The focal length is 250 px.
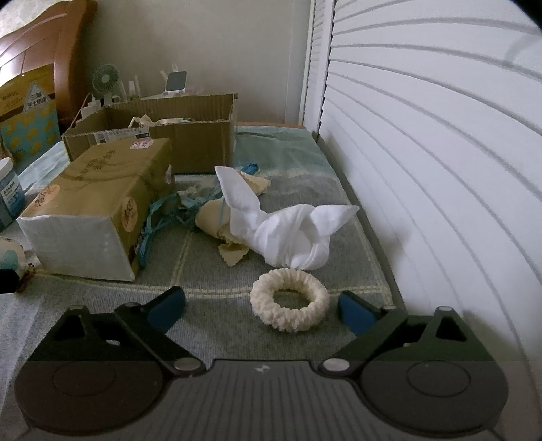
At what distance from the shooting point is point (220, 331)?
13.8 centimetres

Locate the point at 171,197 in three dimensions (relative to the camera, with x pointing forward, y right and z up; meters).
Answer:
(0.204, -0.076, 0.031)

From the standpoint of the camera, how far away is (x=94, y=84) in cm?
58.8

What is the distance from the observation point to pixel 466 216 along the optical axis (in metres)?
0.11

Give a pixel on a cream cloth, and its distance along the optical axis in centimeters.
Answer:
(217, 224), 18.2 centimeters

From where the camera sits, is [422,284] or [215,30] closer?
[422,284]

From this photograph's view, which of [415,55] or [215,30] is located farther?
[215,30]

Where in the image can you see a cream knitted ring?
(290, 309)

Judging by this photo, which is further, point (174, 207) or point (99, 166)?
point (174, 207)

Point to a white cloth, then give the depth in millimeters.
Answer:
(288, 224), 154 millimeters

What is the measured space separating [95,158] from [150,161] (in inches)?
2.35

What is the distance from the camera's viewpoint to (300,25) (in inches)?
25.81

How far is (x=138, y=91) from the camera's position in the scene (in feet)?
2.64

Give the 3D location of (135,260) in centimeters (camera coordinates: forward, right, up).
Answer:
(15.8, -8.7, -1.8)

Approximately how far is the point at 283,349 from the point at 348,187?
0.22 meters

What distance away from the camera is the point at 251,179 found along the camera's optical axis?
184 millimetres

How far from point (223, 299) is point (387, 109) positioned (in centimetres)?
21.4

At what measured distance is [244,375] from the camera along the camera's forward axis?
5.2cm

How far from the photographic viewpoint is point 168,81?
0.64 meters

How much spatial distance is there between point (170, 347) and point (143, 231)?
0.13 meters
